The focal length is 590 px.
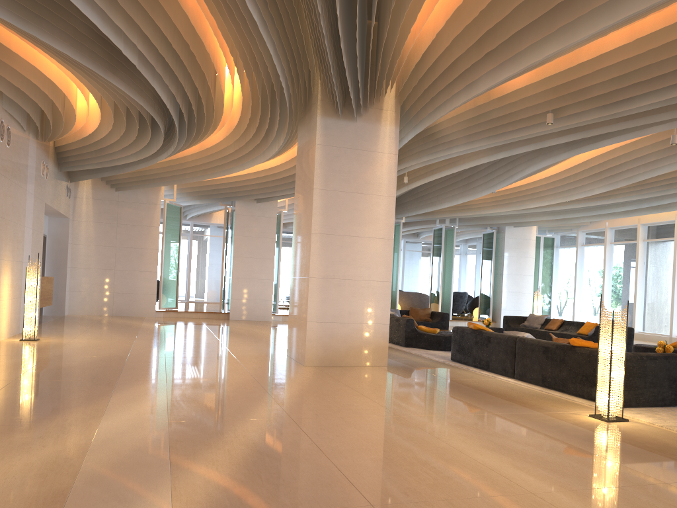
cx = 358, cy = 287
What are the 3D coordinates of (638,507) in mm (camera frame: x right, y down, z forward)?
(1549, 1217, 3248)

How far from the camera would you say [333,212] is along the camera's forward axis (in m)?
8.34

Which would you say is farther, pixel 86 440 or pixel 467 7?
pixel 467 7

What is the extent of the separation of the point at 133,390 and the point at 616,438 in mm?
4503

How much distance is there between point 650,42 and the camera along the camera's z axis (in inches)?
246

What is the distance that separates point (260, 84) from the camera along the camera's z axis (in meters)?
8.32

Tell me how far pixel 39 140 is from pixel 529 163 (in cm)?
952

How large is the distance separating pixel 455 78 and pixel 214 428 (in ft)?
16.7

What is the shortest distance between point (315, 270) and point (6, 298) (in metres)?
5.39

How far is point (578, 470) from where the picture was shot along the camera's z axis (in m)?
3.89

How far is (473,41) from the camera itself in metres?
6.14

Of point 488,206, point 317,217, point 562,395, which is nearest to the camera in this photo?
point 562,395

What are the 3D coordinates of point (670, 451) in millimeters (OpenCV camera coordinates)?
(2399, 1260, 4520)

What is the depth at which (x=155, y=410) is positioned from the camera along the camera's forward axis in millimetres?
5032

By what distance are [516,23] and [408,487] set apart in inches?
176

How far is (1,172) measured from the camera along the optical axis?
8988mm

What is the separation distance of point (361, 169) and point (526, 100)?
2464mm

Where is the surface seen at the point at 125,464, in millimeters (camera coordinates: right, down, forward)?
(-1412, 1067, 3555)

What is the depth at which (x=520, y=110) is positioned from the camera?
8.38 m

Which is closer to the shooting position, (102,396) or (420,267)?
(102,396)

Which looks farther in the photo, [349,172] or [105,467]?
[349,172]

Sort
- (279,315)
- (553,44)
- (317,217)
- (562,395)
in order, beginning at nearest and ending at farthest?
(553,44), (562,395), (317,217), (279,315)

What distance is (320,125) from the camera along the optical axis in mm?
8250
